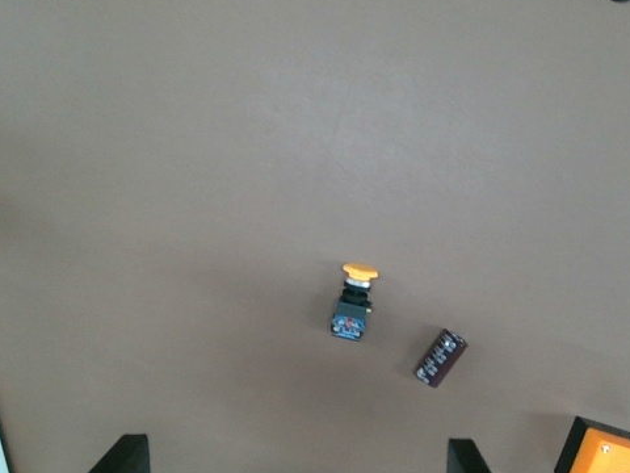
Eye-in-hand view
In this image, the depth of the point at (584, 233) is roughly 54.4 centimetres.
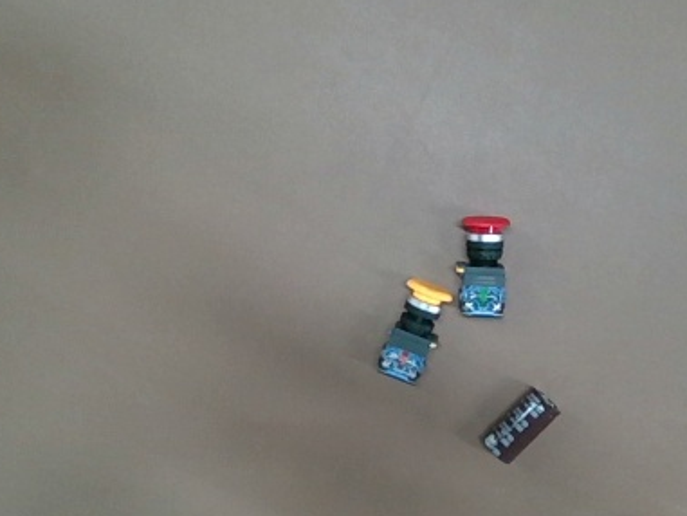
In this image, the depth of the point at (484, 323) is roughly 56.9 centimetres.
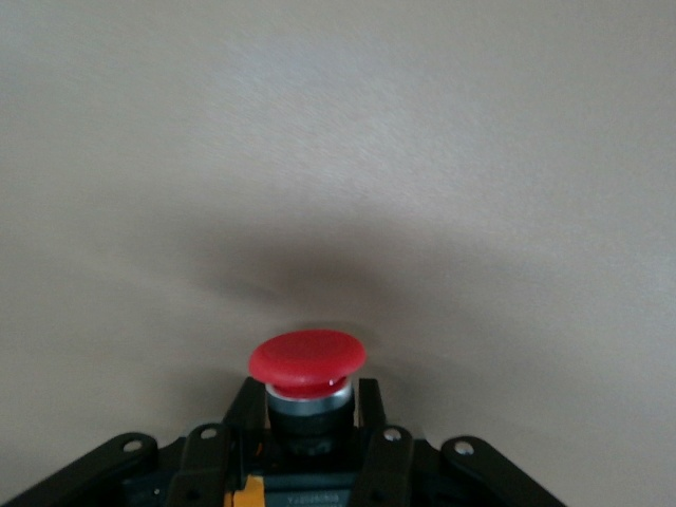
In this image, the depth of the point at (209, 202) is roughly 17.2 centimetres.
